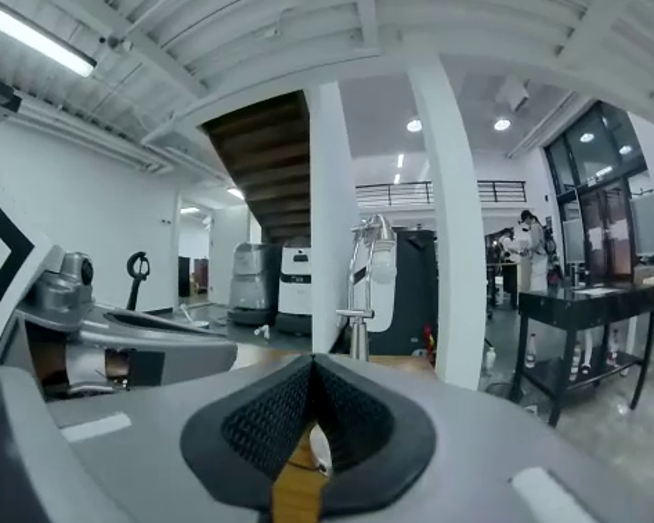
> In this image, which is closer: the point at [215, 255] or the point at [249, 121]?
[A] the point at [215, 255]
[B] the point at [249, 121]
B
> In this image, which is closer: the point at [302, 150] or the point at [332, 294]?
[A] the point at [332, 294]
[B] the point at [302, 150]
A
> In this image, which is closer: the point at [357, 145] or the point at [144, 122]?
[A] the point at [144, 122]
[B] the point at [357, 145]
A
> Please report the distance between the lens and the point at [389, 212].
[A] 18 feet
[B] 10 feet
A
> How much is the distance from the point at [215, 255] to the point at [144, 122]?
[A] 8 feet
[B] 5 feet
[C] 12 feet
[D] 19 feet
A
